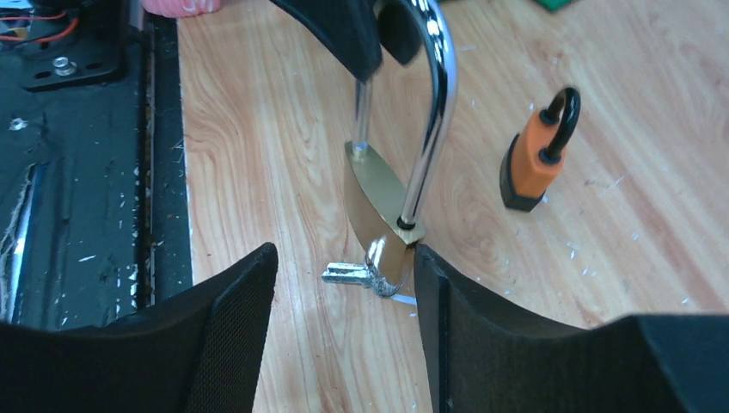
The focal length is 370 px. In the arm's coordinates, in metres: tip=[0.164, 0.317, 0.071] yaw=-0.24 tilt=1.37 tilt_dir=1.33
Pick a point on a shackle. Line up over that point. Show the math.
Shackle: pixel (426, 23)
Spot straight below the gripper: (349, 292)
Gap right in the image ≈ 0.020 m
Gap up in the image ≈ 0.022 m
Image right, in the arm's axes = (cos(yaw), sin(yaw)) = (cos(-0.24), sin(-0.24)) = (0.971, -0.238)
Image up, in the arm's axes = (-sin(yaw), cos(yaw)) = (0.238, 0.971)
Move = gap right × image right + gap up × image up = 0.020 × (0.971, -0.238) + 0.022 × (0.238, 0.971) = (0.025, 0.017) m
Goal = tip + move = (0.164, 0.317) + (0.025, 0.017) = (0.189, 0.334) m
Distance to move = √(0.025² + 0.017²) = 0.030 m
Lined up to begin with (within 0.02 m)? 0.030 ≥ 0.02, so no
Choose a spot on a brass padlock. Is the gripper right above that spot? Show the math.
Brass padlock: pixel (383, 204)
Spot straight below the gripper: (349, 292)
Gap right in the image ≈ 0.015 m
Gap up in the image ≈ 0.016 m
Image right, in the arm's axes = (cos(yaw), sin(yaw)) = (cos(-0.24), sin(-0.24)) = (0.971, -0.238)
Image up, in the arm's axes = (-sin(yaw), cos(yaw)) = (0.238, 0.971)
Move = gap right × image right + gap up × image up = 0.015 × (0.971, -0.238) + 0.016 × (0.238, 0.971) = (0.018, 0.012) m
Goal = tip + move = (0.164, 0.317) + (0.018, 0.012) = (0.182, 0.329) m
Distance to move = √(0.018² + 0.012²) = 0.022 m
Lined up (within 0.02 m)? 0.022 ≥ 0.02, so no
